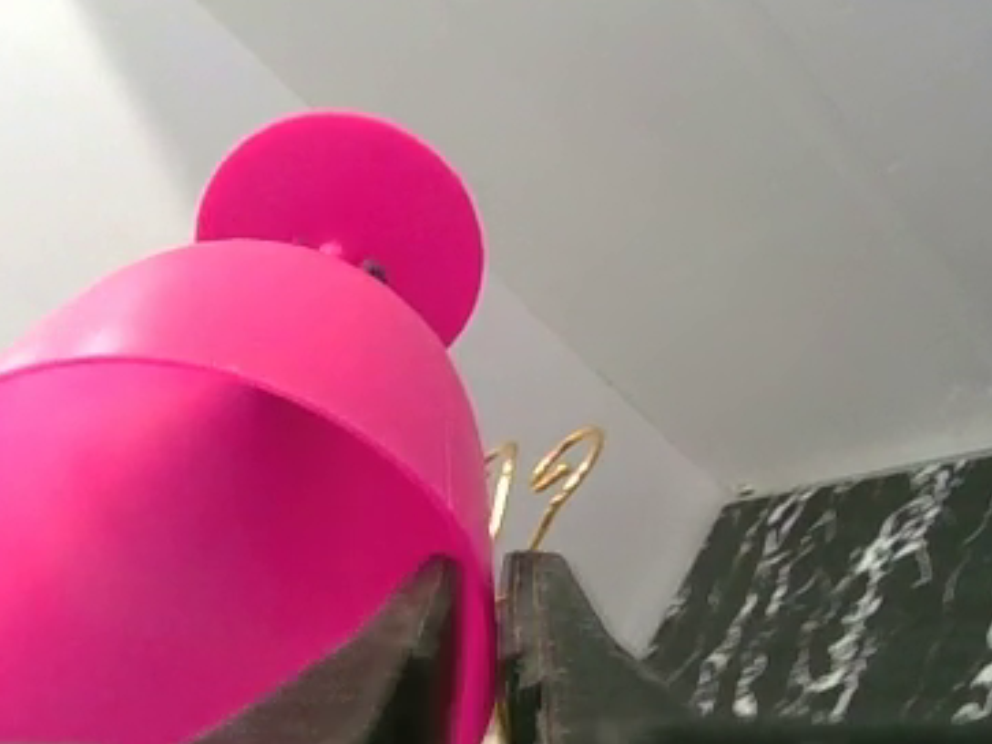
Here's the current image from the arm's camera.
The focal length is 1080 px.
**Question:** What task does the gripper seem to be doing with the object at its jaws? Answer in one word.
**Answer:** Grasping

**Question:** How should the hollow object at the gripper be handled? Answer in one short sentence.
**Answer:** Hold it gently but firmly by its rim and keep it clear of the nearby wires.

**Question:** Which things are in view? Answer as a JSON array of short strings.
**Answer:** ["pink rounded hollow object", "pink disc", "curled gold-coloured wires", "dark gripper jaws", "dark surface with white streaks", "pale plain surfaces"]

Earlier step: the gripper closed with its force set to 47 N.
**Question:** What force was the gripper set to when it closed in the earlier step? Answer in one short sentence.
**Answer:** The gripper force was set to 47 N.

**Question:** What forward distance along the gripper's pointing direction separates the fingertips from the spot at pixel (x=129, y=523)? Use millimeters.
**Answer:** approx. 19 millimetres

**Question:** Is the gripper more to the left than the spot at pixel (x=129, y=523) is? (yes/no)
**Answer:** no

